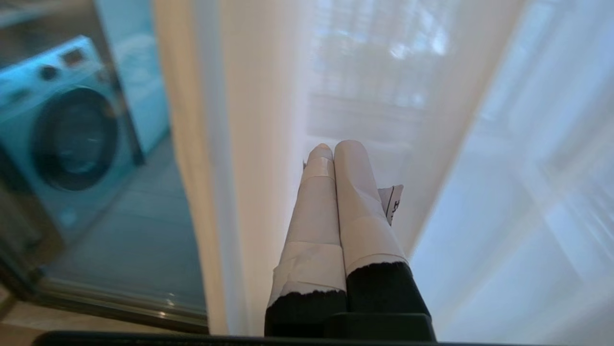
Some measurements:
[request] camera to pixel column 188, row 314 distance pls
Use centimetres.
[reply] 126
